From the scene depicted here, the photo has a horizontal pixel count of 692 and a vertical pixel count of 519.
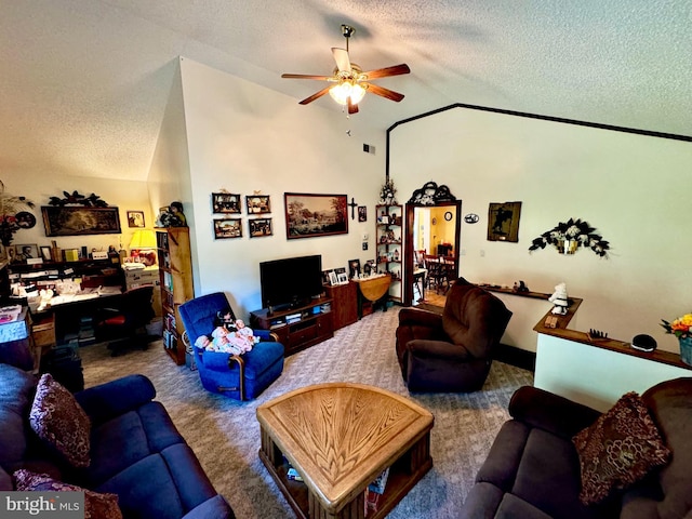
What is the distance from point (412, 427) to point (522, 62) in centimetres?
282

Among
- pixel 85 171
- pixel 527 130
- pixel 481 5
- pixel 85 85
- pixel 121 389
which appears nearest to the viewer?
pixel 481 5

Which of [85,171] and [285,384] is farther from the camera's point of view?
[85,171]

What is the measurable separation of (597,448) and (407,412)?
3.22ft

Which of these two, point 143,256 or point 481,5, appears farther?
point 143,256

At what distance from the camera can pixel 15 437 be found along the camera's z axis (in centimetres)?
133

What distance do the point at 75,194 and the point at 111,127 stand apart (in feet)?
5.56

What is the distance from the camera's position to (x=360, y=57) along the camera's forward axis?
308 cm

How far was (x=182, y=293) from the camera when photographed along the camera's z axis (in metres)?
3.44

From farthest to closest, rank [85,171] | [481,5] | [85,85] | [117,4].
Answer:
[85,171] > [85,85] > [117,4] > [481,5]

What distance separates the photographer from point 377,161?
550 centimetres

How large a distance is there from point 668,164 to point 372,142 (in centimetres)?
393

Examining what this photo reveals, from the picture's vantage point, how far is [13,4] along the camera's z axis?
2.22 m

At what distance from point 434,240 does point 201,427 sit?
817 cm

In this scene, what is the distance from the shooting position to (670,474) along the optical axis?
1.15m

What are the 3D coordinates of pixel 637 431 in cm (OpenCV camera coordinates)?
(133, 79, 129)

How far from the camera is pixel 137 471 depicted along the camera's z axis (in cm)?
147

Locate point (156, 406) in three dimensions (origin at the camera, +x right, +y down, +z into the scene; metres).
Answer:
(-1.37, 1.06, 2.04)

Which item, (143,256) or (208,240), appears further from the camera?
(143,256)

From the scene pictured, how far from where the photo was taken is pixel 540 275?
3.89m

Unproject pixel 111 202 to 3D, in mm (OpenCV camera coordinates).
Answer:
(-4098, -994, 4949)

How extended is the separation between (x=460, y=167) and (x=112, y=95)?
474cm

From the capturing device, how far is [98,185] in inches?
189
